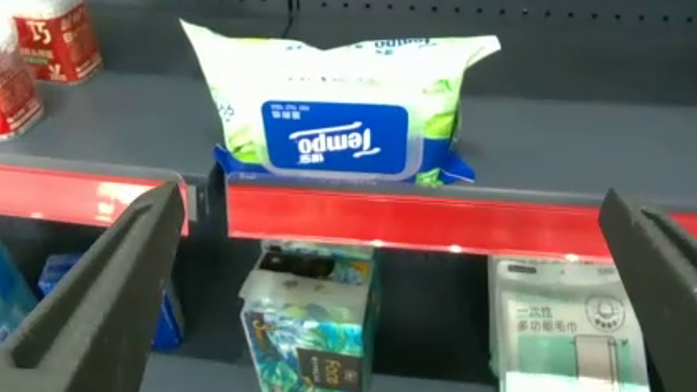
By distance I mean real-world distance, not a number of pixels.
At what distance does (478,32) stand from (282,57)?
318 mm

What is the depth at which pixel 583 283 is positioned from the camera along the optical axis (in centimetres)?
70.5

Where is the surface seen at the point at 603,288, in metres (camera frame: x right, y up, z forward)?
(0.329, -0.120, 0.701)

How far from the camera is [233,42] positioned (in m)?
0.355

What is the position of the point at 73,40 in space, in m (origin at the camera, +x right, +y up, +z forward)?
(-0.242, 0.136, 0.495)

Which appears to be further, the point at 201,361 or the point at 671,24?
the point at 201,361

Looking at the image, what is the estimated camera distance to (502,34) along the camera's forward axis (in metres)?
0.597

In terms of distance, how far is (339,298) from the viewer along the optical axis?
58.2 centimetres

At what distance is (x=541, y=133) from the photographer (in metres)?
0.457

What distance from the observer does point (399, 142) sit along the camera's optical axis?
366mm

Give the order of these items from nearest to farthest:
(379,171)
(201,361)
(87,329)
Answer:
1. (87,329)
2. (379,171)
3. (201,361)

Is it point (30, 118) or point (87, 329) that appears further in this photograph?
point (30, 118)

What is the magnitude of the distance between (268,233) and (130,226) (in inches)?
11.83

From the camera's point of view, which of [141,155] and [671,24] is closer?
[141,155]

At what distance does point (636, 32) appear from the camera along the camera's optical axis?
59.9cm

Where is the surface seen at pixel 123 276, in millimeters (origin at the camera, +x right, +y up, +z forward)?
(-40, -15, 98)

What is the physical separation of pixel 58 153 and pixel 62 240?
1.734ft

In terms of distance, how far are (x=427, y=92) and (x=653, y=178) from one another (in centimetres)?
19.6

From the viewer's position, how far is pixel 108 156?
1.394 ft

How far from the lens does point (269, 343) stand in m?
0.599

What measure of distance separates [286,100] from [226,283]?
55.7cm

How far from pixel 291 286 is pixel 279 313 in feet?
0.113

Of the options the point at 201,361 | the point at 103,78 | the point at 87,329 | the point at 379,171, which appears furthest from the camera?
the point at 201,361
